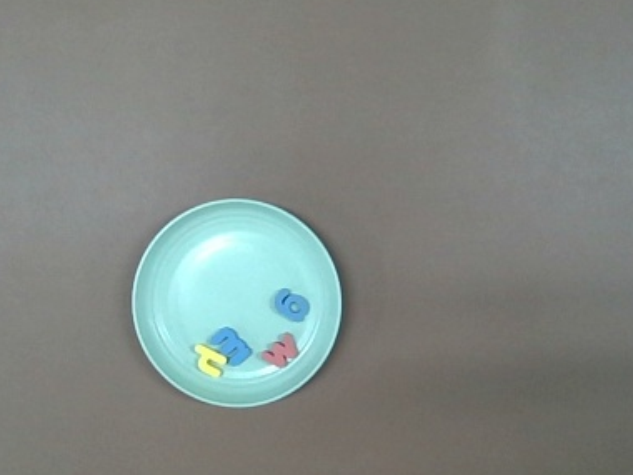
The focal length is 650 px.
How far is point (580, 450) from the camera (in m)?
0.652
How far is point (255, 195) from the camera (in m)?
0.628
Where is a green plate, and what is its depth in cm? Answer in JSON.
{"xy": [217, 269], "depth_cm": 63.3}
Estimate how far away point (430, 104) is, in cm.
61.8
